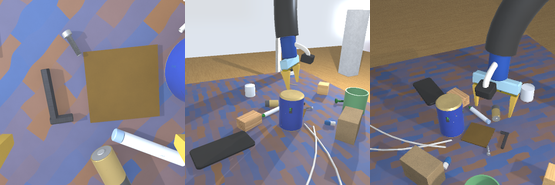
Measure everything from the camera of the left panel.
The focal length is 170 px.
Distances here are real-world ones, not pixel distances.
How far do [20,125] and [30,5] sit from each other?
12.6cm

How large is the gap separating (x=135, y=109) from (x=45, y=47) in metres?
0.12

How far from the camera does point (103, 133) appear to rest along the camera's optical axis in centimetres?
19.0

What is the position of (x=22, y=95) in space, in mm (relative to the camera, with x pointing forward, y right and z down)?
(179, -76, 3)

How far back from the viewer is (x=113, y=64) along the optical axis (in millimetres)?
174

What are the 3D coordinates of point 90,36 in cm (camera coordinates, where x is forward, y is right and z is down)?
(17.1, -0.2, -5.8)

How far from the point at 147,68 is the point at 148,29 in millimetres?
39

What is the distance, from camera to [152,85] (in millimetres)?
179

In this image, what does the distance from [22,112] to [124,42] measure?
13.2 cm

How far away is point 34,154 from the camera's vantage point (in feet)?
0.63

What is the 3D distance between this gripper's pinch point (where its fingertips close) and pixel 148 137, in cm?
11.9

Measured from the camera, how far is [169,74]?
0.17 meters

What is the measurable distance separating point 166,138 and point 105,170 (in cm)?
8.0

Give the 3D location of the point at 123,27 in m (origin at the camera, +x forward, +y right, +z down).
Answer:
(0.171, 0.031, -0.066)

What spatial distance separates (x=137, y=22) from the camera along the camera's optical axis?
17.1cm

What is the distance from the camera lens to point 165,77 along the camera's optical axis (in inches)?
6.95

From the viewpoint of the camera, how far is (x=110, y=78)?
17.6 centimetres

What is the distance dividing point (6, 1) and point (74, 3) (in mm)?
67

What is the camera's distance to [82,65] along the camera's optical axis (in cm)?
17.6
